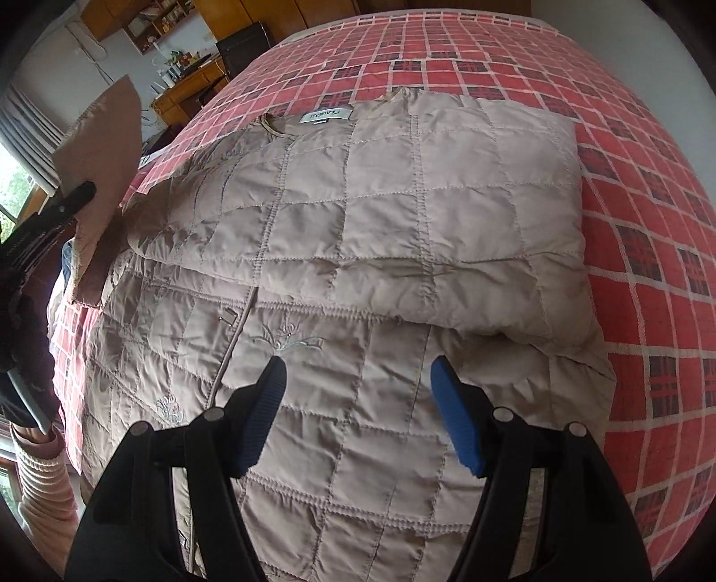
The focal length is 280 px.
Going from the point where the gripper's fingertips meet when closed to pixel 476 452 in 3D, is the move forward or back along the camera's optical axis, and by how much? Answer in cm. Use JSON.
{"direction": "back", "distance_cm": 6.5}

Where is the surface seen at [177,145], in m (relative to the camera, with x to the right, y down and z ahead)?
(-0.366, -0.301, 0.411)

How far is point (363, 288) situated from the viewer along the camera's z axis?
0.493ft

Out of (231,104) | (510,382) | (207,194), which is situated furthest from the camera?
(231,104)

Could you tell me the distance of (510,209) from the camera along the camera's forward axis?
0.141 meters

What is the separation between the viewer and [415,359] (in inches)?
5.39

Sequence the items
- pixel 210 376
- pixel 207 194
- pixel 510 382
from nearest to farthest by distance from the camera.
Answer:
pixel 510 382 → pixel 210 376 → pixel 207 194

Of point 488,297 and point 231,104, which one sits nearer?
point 488,297

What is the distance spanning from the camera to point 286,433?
13.5 cm

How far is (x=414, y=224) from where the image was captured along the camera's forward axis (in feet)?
0.516

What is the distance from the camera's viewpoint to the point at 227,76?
1.473 meters

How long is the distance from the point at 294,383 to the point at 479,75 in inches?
16.00

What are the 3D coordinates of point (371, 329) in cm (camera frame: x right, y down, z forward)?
(0.8, 1.9, 14.9)

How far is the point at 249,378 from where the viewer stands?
0.513 feet

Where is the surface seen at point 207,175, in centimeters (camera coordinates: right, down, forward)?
(-15.8, -12.4, 23.9)

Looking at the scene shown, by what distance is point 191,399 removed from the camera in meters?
0.160

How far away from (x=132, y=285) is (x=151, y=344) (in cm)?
8.8

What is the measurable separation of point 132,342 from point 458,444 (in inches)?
10.88

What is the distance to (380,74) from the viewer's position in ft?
0.968

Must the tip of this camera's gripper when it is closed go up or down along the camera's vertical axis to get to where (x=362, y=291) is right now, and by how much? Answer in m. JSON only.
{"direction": "up", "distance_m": 0.038}

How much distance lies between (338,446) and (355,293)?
83 millimetres

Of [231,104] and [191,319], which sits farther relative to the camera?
[231,104]

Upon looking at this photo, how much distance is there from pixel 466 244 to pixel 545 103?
259 millimetres

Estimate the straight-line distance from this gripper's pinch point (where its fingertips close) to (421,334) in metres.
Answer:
0.038

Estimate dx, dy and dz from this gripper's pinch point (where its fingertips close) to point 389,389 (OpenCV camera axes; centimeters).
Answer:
(1.5, 1.2, 0.4)

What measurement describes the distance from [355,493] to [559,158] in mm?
249

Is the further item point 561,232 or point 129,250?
point 129,250
